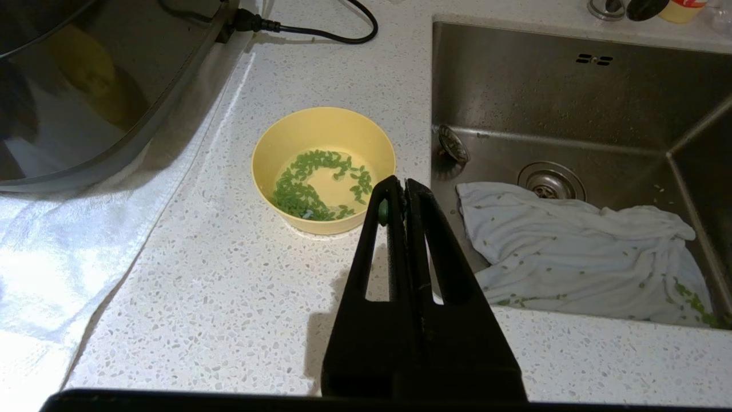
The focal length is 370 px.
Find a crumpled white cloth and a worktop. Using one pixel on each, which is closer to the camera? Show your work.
Crumpled white cloth: pixel (577, 252), depth ≈ 51.1 cm
Worktop: pixel (240, 298), depth ≈ 27.8 cm
Comparison: 27.8 < 51.1
Closer to the camera: worktop
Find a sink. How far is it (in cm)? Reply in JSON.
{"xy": [560, 115], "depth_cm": 57.1}
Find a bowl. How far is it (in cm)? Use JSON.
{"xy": [324, 169], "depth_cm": 32.8}
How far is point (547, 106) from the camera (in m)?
0.559
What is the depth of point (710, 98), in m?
0.529
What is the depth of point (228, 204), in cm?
31.9
